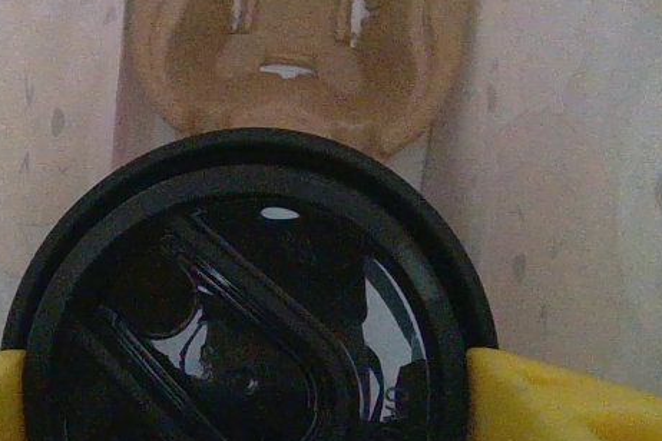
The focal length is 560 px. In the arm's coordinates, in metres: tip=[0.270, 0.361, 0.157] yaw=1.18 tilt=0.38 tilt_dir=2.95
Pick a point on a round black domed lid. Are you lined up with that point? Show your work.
Round black domed lid: at (242, 315)
Where the gripper would land: (250, 377)
Offset right in the picture ≈ -0.001 m
Offset up in the picture ≈ 0.011 m
Picture right, in the arm's axes = (cos(yaw), sin(yaw)) = (cos(1.18), sin(1.18)) = (0.381, 0.925)
Picture up, in the arm's axes = (-sin(yaw), cos(yaw)) = (-0.925, 0.381)
Move = offset right × picture right + offset up × picture up = -0.001 × (0.381, 0.925) + 0.011 × (-0.925, 0.381) = (-0.011, 0.003) m
Goal = tip + move = (0.270, 0.361) + (-0.011, 0.003) = (0.259, 0.364) m
Length of the move = √((-0.011)² + 0.003²) = 0.011 m
Lined up (within 0.02 m)? 0.011 < 0.02, so yes
